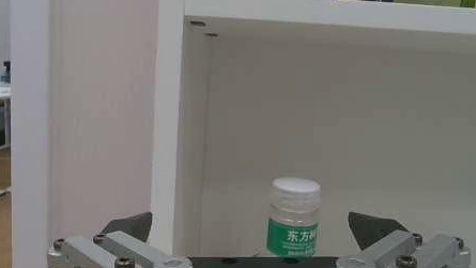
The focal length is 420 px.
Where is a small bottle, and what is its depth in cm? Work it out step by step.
Position in the image: (295, 197)
Edge pixels: (271, 216), (317, 219)
Apparent size = sqrt((317 - 271)**2 + (219 - 216)**2) = 46 px
Physical size ~ 3.6 cm
Distance = focal length * physical size / apparent size = 420 * 3.6 / 46 = 32.9 cm
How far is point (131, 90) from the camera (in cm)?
55.2
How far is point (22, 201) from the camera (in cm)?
56.5
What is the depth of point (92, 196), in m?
0.578
